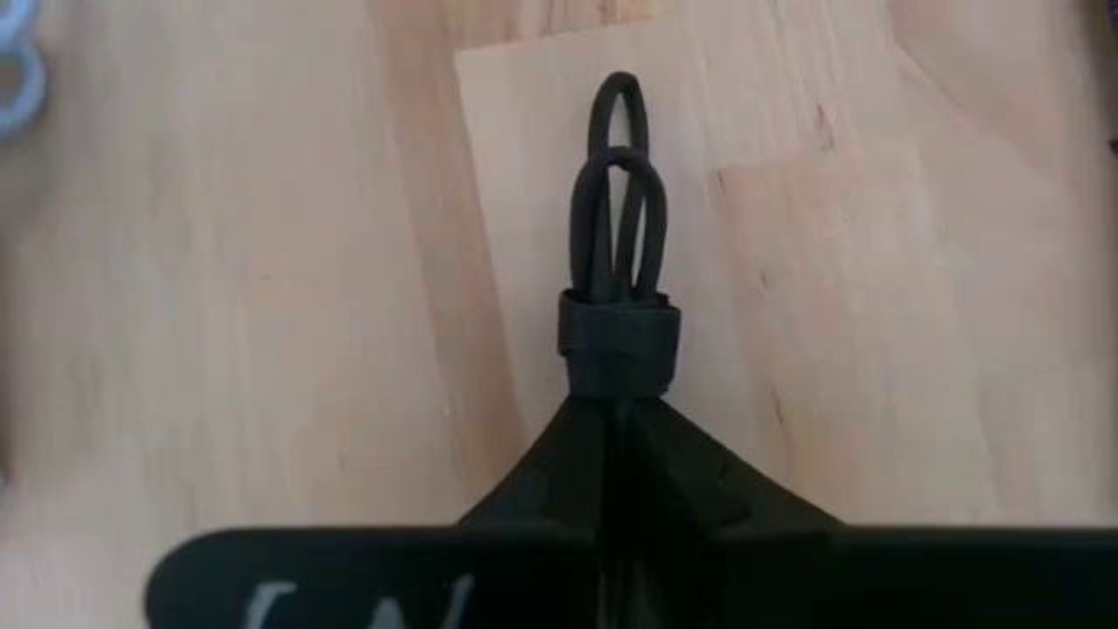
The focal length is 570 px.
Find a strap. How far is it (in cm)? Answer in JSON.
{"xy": [615, 332], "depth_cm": 9.9}
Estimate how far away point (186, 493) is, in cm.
10.7
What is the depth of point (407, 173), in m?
0.112
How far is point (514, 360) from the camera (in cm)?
11.1
